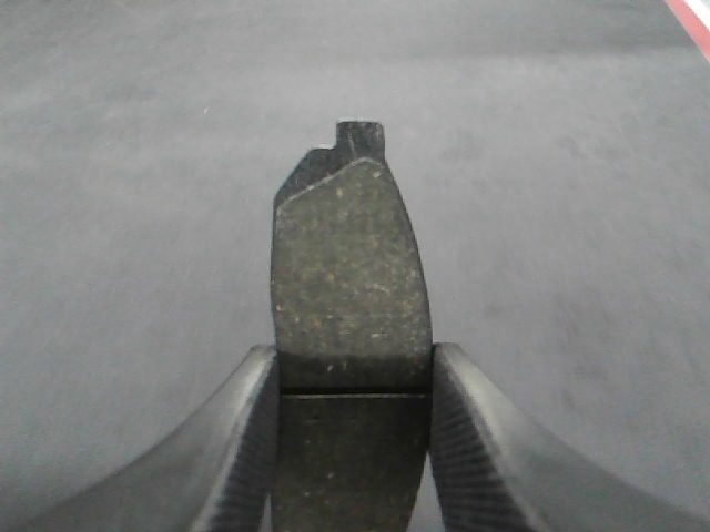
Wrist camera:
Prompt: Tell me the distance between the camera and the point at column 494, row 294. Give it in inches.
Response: 17

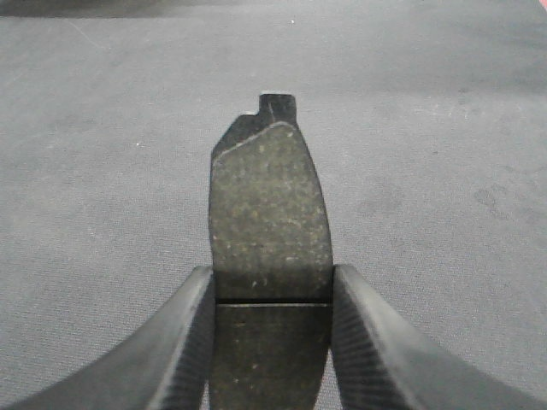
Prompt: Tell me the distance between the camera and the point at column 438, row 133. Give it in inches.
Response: 20

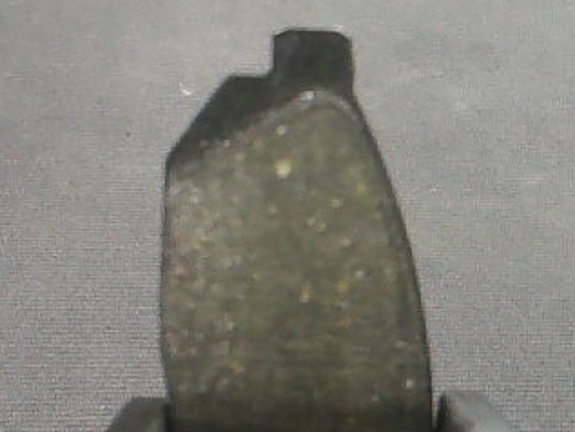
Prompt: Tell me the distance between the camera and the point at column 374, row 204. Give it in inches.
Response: 5

